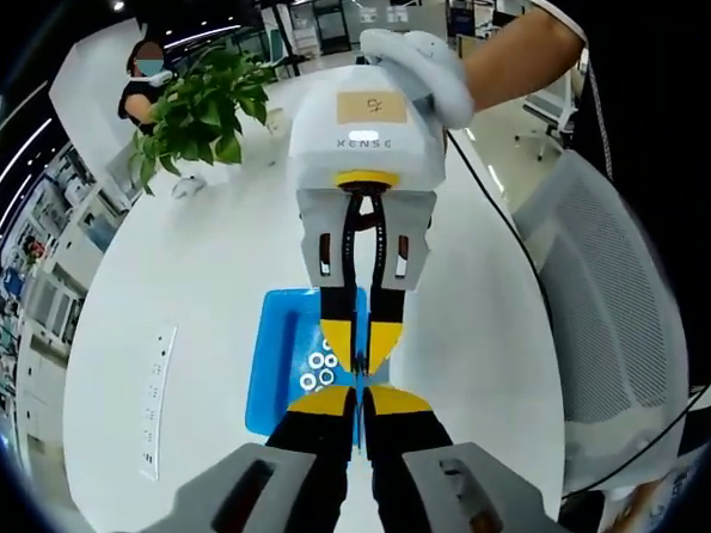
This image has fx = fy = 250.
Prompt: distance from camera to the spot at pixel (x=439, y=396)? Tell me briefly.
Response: Maybe 0.242 meters.

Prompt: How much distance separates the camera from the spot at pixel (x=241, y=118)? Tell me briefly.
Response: Close to 0.882 meters.

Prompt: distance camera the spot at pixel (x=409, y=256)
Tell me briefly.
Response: Depth: 0.155 meters.

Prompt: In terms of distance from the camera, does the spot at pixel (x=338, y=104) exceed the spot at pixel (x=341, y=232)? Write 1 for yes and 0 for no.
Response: 0

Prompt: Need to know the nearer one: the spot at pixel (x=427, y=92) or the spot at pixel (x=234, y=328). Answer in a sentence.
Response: The spot at pixel (x=427, y=92) is closer to the camera.

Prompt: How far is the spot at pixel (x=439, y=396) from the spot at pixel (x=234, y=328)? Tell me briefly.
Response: Just about 0.289 meters.

